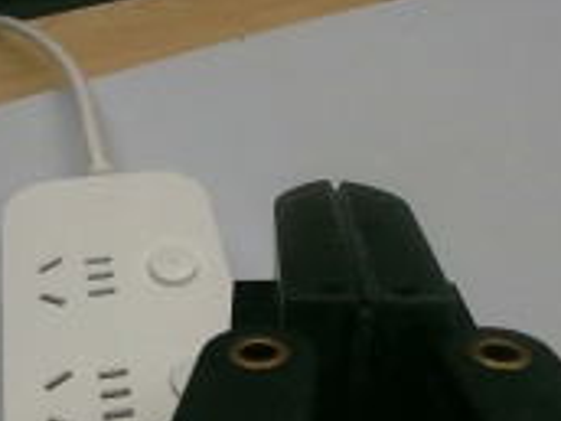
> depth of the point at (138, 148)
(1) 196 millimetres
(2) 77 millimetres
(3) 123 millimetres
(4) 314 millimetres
(4)
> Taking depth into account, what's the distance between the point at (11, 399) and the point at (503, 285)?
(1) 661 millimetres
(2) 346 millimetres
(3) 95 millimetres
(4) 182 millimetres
(4)
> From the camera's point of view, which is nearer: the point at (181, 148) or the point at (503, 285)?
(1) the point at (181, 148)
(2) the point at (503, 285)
(2)
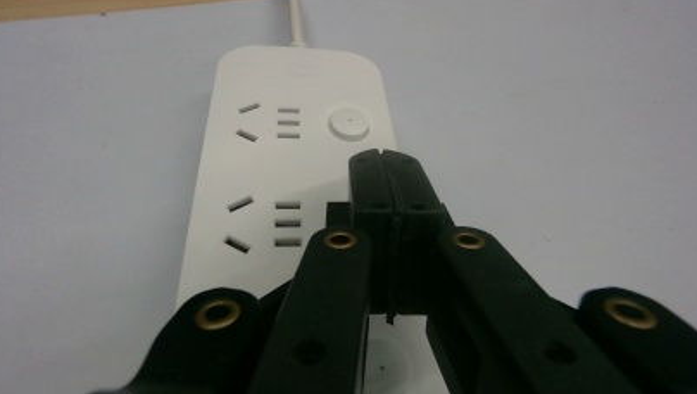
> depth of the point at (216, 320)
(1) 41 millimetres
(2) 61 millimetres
(2)
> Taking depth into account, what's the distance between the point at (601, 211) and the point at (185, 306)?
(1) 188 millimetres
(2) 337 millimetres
(1)
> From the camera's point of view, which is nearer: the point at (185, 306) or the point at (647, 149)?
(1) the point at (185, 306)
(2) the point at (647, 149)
(1)
